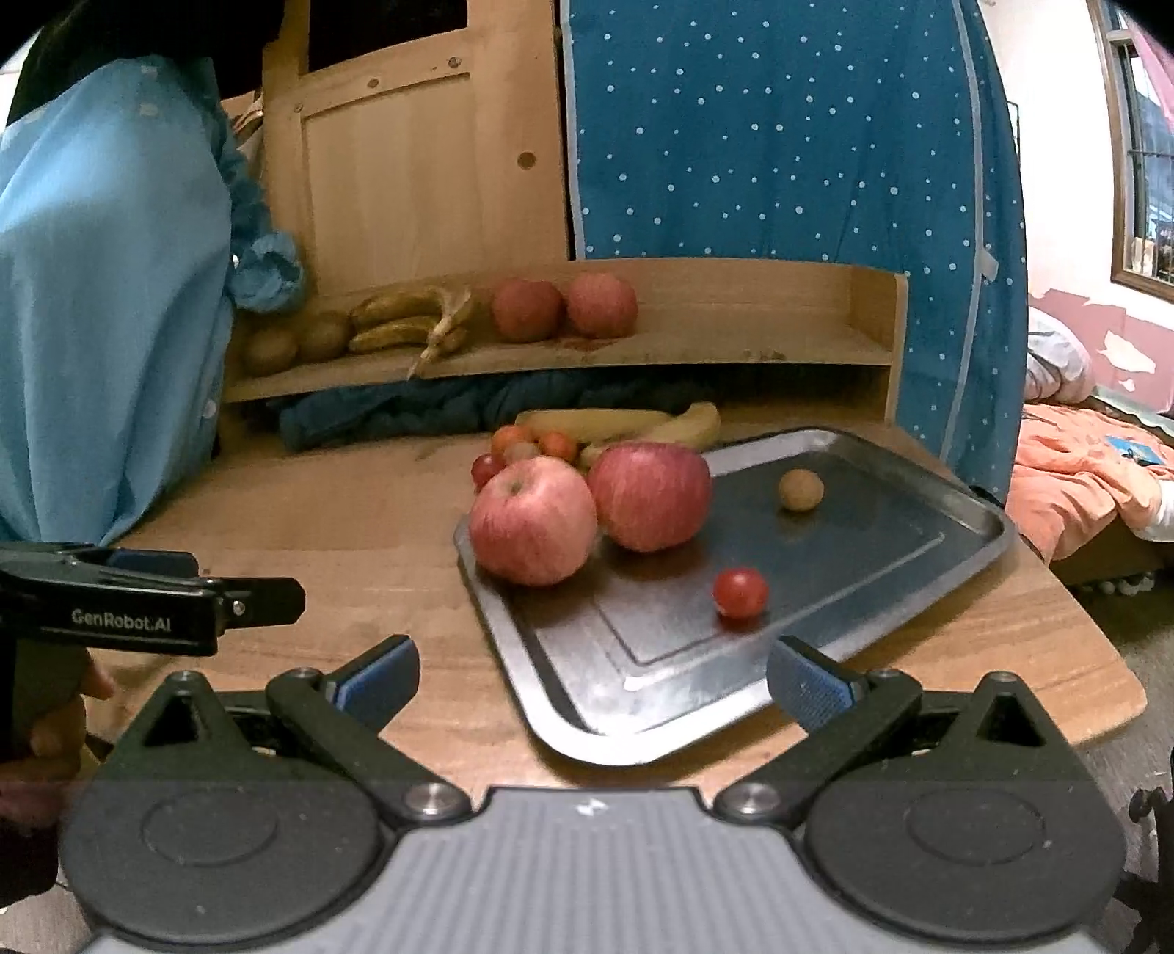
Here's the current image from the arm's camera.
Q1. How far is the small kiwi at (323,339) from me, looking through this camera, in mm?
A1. ~493 millimeters.

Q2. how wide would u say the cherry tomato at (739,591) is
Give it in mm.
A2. ~26 millimeters.

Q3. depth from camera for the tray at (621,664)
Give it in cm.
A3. ~22.4 centimeters.

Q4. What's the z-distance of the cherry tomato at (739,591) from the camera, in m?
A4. ~0.233 meters.

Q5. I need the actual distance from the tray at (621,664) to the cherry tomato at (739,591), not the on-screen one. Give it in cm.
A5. ~6.1 centimeters.

